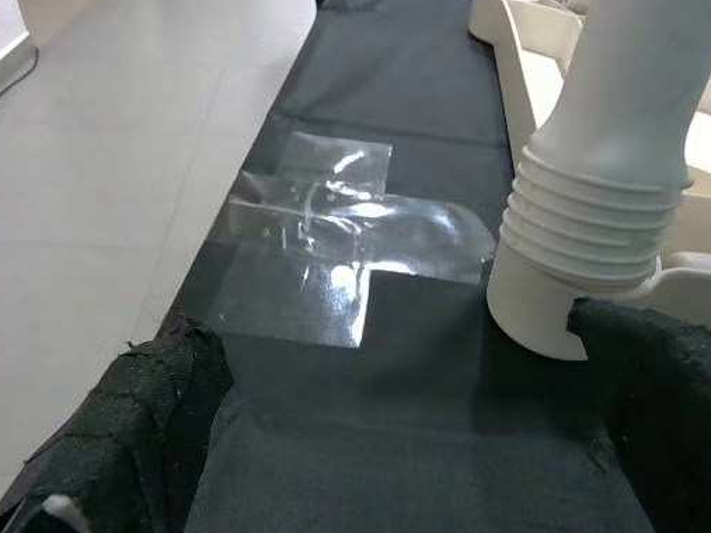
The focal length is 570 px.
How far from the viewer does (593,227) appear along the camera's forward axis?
6.75 inches

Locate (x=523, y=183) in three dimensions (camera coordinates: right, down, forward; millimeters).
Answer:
(55, -27, 186)

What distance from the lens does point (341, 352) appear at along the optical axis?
205 millimetres

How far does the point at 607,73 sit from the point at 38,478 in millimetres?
159

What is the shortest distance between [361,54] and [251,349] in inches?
11.40

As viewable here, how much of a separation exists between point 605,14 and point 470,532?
147mm

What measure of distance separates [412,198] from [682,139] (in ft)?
0.46

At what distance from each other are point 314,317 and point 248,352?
29 millimetres

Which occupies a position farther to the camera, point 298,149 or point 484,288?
point 298,149

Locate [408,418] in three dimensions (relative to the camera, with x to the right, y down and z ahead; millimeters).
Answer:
(17, 50, 186)

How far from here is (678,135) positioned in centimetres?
16.0

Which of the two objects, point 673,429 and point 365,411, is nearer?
point 673,429

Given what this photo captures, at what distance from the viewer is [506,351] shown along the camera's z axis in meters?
0.21

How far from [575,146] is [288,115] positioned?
0.696 ft

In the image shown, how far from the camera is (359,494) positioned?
164 mm

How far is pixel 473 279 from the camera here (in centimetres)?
24.1

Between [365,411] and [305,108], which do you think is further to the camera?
[305,108]

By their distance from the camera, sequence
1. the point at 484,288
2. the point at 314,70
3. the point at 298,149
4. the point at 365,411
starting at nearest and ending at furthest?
1. the point at 365,411
2. the point at 484,288
3. the point at 298,149
4. the point at 314,70

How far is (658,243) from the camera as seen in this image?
0.582ft

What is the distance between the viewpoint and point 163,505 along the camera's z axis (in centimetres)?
7.3

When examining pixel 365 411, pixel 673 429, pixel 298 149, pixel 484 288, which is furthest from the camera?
pixel 298 149

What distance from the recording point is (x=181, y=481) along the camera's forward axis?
7.8cm

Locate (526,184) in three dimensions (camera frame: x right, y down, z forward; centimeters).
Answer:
(5.6, -2.7, 18.4)
